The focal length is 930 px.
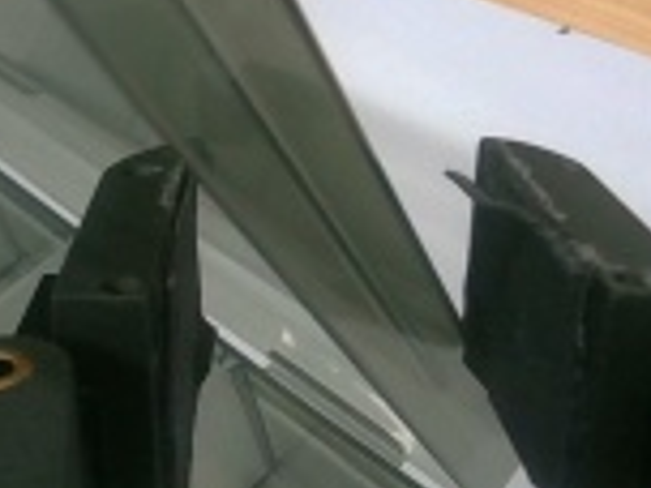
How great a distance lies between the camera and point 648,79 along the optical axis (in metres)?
0.26

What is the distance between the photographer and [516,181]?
97 mm

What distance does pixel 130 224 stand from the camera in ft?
0.29

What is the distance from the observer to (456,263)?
0.23 metres

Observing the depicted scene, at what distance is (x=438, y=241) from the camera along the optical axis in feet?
0.77

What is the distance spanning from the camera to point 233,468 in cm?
18.8

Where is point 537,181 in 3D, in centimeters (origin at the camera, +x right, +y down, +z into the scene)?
(2.1, -0.6, 9.6)

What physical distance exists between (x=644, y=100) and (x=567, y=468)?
19.3cm

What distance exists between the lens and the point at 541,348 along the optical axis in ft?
0.28

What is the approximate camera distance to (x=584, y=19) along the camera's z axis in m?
0.31

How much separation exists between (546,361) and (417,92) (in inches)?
7.60

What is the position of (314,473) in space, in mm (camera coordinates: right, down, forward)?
(-3, 47, 190)

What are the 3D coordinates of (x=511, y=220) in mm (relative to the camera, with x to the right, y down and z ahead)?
(18, -2, 92)

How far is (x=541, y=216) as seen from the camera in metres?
0.09
